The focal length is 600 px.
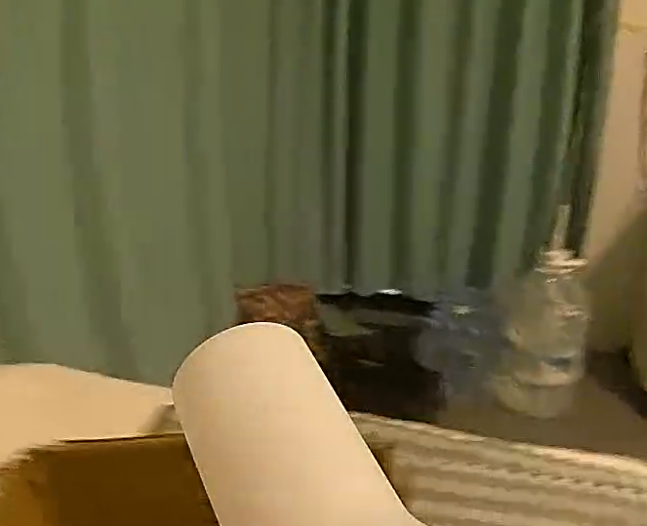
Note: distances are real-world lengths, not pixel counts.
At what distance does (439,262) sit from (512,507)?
68.20 inches

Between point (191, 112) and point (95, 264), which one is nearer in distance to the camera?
point (95, 264)

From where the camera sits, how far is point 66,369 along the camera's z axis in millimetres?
627

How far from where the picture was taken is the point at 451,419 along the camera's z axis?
4.947 ft

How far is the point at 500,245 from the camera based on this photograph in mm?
1990

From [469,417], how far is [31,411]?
4.000ft

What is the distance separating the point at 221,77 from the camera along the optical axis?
1291mm

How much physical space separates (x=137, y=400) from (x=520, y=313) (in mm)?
1166

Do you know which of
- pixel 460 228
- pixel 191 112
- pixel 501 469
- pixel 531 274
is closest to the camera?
pixel 501 469

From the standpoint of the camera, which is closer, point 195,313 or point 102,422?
point 102,422

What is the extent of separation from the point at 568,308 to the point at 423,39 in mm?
1014

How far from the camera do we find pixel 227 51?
53.81 inches

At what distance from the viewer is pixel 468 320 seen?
1.626m

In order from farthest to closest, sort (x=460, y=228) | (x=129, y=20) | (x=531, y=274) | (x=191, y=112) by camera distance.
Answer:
1. (x=460, y=228)
2. (x=531, y=274)
3. (x=191, y=112)
4. (x=129, y=20)

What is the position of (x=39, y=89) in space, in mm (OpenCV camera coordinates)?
(-411, -279, 789)

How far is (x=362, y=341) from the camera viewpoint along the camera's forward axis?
5.894 ft

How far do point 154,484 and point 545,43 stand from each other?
1867mm

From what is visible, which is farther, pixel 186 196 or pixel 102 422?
pixel 186 196

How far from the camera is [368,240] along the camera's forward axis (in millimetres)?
2155

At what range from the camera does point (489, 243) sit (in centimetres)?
201.2

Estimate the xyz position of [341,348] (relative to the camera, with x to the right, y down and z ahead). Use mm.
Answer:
(51, 251, 1744)

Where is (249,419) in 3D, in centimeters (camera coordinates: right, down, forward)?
(-1.4, 2.8, 10.7)

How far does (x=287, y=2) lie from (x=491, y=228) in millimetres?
1002
